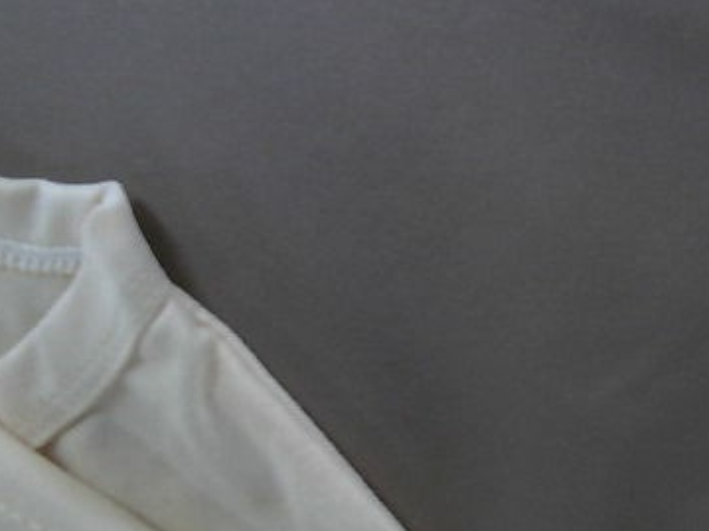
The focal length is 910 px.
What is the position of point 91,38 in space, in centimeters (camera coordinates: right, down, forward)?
(-4.6, -4.0, 16.6)

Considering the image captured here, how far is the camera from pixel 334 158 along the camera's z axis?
15.4 cm

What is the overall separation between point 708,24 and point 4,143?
0.123 meters

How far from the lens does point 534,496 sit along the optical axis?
147 millimetres

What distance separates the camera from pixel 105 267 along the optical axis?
162 mm

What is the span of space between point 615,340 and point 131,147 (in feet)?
0.294

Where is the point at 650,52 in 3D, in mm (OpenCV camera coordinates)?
(45, -33, 140)

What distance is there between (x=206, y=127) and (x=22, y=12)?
41 millimetres

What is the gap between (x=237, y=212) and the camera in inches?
6.29

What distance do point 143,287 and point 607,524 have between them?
88mm

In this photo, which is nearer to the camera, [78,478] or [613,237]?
[613,237]

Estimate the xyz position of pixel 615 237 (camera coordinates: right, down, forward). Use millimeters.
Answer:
(41, -4, 142)

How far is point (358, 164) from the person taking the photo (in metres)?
0.153

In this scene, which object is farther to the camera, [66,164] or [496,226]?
[66,164]

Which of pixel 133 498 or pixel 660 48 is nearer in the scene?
pixel 660 48

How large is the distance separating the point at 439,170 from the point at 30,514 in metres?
0.096

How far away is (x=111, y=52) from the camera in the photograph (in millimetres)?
165

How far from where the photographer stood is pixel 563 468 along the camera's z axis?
0.146 meters

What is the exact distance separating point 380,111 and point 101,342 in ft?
0.205

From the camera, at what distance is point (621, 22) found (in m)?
0.141

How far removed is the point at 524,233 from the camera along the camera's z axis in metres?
0.146
